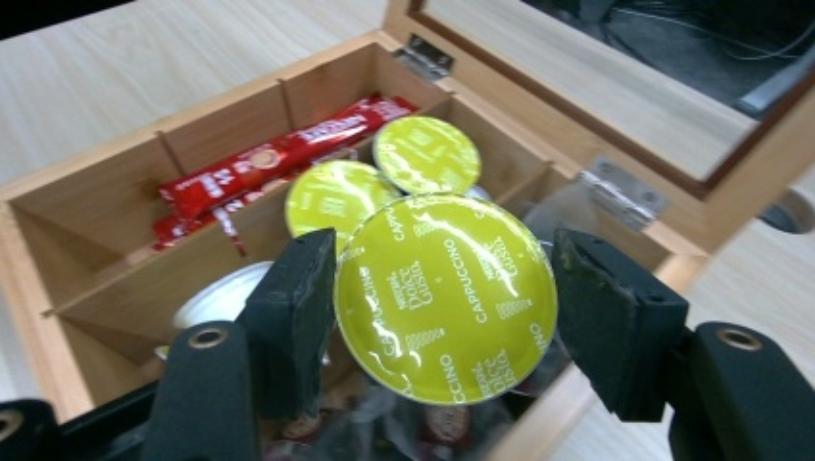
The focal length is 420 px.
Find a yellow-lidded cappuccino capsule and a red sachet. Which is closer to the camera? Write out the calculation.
Yellow-lidded cappuccino capsule: pixel (444, 296), depth ≈ 8.3 cm
Red sachet: pixel (208, 187), depth ≈ 21.1 cm
Depths: 8.3 < 21.1
Closer: yellow-lidded cappuccino capsule
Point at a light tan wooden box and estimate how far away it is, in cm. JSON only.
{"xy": [97, 292], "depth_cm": 15.9}
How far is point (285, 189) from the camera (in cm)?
19.1
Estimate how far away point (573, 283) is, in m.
0.084
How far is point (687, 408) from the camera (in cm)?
6.3
